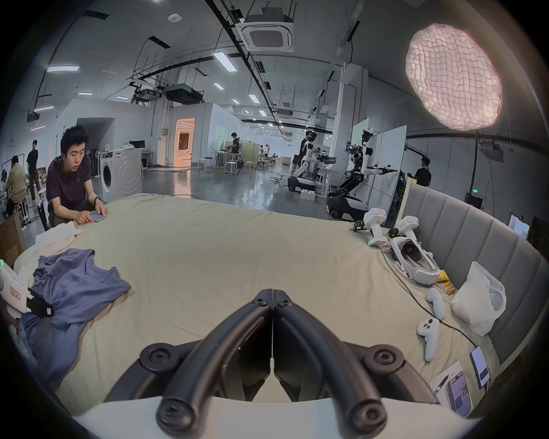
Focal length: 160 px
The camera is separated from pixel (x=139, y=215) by 63.7 cm.
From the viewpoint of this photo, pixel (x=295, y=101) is 610.5 cm away.
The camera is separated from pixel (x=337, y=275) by 47.4 cm.
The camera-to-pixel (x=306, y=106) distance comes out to 616.4 cm.
